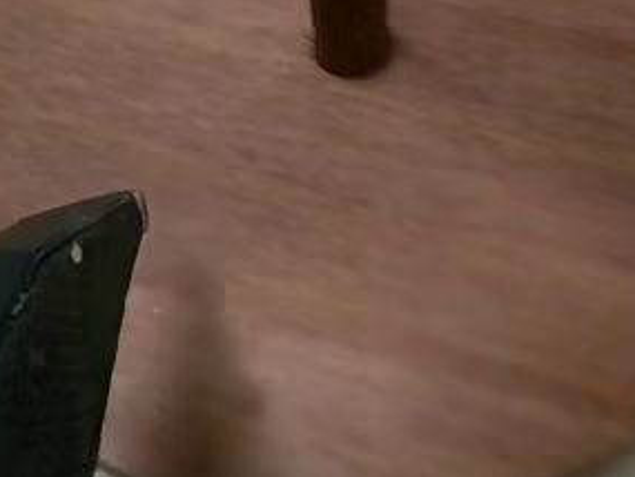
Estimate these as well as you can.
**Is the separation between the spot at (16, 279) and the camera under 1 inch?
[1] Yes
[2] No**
[2] No

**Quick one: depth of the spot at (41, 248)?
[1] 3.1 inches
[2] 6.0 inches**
[1] 3.1 inches

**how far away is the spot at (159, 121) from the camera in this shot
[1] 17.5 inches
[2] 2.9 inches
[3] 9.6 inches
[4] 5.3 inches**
[4] 5.3 inches

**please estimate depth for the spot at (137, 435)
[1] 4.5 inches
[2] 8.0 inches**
[1] 4.5 inches

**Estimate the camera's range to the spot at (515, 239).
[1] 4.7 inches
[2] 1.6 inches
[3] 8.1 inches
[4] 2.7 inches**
[1] 4.7 inches

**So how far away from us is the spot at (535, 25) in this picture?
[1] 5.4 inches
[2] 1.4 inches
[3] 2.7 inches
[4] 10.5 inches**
[1] 5.4 inches

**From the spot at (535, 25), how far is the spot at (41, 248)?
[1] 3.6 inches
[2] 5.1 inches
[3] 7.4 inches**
[1] 3.6 inches

